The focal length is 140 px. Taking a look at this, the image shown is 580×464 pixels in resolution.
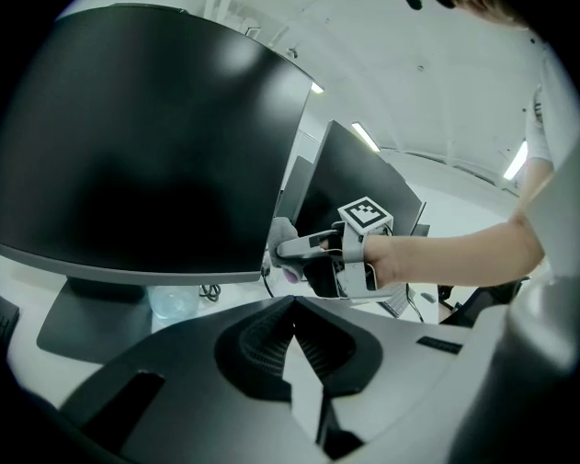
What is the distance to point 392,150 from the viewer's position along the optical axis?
333.5cm

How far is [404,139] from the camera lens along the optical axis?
8.831 ft

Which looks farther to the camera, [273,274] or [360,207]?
[273,274]

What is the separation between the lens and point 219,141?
0.12m

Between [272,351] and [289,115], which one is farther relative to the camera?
[289,115]

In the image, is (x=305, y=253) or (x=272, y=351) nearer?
(x=272, y=351)

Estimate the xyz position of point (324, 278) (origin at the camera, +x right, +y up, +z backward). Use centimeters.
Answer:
(5.9, -8.0, -22.5)

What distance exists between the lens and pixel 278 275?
440 millimetres

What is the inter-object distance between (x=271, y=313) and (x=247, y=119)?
7.38 inches

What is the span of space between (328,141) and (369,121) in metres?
4.28

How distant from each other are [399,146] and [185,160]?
518.3cm

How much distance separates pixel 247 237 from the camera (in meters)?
0.17

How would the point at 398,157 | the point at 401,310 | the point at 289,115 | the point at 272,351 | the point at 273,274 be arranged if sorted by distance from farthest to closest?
the point at 398,157
the point at 401,310
the point at 273,274
the point at 289,115
the point at 272,351

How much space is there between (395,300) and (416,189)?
4.28m

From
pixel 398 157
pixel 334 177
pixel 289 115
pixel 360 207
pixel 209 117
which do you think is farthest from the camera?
pixel 398 157

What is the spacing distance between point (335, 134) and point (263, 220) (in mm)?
237

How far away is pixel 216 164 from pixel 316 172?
19.7cm

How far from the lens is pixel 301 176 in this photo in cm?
66.4

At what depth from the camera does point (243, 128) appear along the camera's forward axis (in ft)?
0.42

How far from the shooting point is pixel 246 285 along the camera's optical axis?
0.35 metres

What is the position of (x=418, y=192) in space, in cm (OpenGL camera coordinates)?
(360.1, 109.2, -296.4)

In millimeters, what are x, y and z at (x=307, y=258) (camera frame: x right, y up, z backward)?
(28, -43, -222)

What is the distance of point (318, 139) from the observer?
2.85 m
